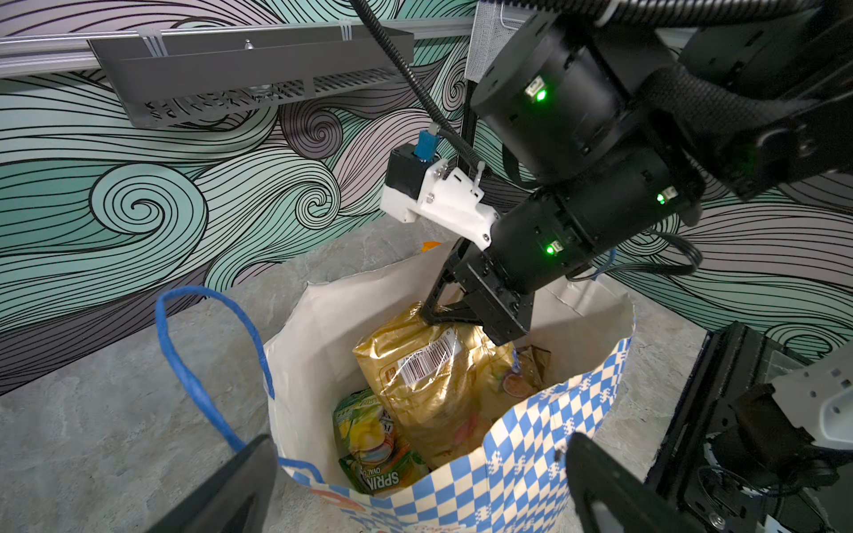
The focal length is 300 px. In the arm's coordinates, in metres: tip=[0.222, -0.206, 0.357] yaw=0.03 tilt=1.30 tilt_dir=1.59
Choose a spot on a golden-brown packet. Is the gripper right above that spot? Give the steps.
Golden-brown packet: at (429, 378)
Spot straight below the gripper: below the picture
Gap right in the picture ≈ 0.016 m
Gap up in the picture ≈ 0.106 m
Picture right, in the arm's axes = (cos(yaw), sin(yaw)) = (cos(0.03), sin(0.03)) = (1.000, 0.030)
Picture up, in the arm's axes = (-sin(yaw), cos(yaw)) = (-0.030, 1.000)
Move = gap right × picture right + gap up × picture up = 0.016 × (1.000, 0.030) + 0.106 × (-0.030, 1.000) = (0.013, 0.106) m
Target = tip + move = (0.222, -0.206) + (0.013, 0.106) = (0.235, -0.100) m
Length of the move = √(0.013² + 0.106²) = 0.107 m
Lined up (within 0.02 m)? 0.107 ≥ 0.02, so no
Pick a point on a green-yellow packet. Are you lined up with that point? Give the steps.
Green-yellow packet: at (369, 443)
Spot straight below the gripper: below the picture
Gap right in the picture ≈ -0.045 m
Gap up in the picture ≈ 0.094 m
Picture right, in the arm's axes = (cos(yaw), sin(yaw)) = (cos(0.03), sin(0.03)) = (1.000, 0.030)
Picture up, in the arm's axes = (-sin(yaw), cos(yaw)) = (-0.030, 1.000)
Move = gap right × picture right + gap up × picture up = -0.045 × (1.000, 0.030) + 0.094 × (-0.030, 1.000) = (-0.048, 0.093) m
Target = tip + move = (0.222, -0.206) + (-0.048, 0.093) = (0.174, -0.113) m
Length of the move = √((-0.048)² + 0.093²) = 0.105 m
Lined up (within 0.02 m)? 0.105 ≥ 0.02, so no
